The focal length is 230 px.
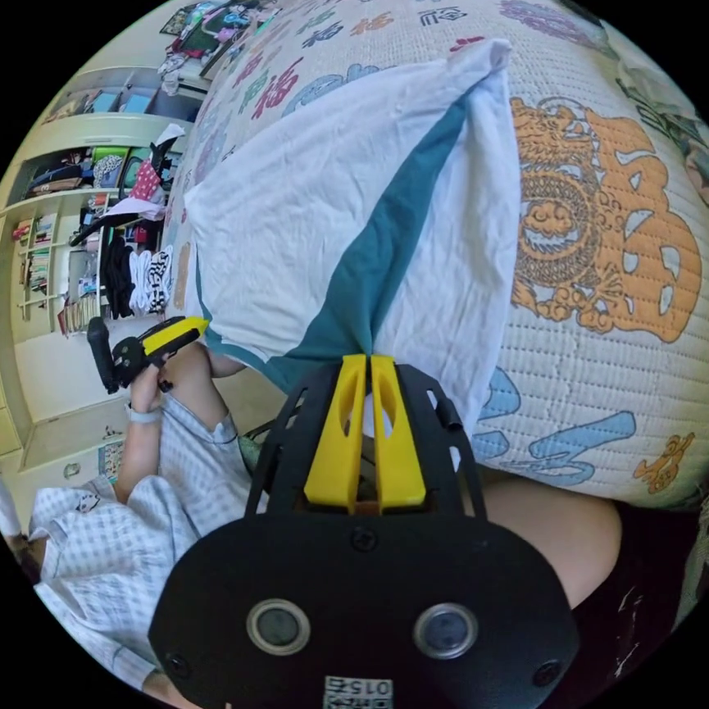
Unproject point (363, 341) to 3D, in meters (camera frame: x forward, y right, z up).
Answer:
(0.146, 0.006, 0.008)

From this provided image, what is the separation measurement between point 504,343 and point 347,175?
15.5cm

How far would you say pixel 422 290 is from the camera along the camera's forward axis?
0.126 metres

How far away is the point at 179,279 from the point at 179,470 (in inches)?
16.14

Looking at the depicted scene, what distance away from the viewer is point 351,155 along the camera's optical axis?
136mm

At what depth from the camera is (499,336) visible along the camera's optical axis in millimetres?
104

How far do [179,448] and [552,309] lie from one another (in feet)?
1.524

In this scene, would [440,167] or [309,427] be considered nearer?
[309,427]

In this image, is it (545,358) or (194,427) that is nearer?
(545,358)

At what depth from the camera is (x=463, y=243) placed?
0.109m

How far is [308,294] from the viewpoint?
0.180m

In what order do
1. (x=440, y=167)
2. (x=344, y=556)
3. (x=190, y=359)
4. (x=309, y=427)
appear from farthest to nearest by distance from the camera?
(x=190, y=359) > (x=440, y=167) > (x=309, y=427) > (x=344, y=556)

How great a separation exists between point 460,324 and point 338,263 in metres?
0.094

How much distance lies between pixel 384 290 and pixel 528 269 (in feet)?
0.273

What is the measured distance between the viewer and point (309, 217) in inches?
6.57

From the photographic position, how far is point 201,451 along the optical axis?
0.948 ft

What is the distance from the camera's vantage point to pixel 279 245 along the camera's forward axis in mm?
193

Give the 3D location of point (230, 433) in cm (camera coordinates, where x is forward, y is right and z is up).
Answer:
(36.1, -22.1, -13.6)

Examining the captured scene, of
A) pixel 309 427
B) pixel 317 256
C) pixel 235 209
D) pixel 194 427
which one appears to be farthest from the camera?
pixel 194 427

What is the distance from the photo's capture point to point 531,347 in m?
0.096

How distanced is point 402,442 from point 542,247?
116 mm

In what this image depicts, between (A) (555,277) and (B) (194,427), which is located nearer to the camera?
(A) (555,277)

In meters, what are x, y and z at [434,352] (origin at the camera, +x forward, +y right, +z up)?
(0.126, 0.045, 0.001)
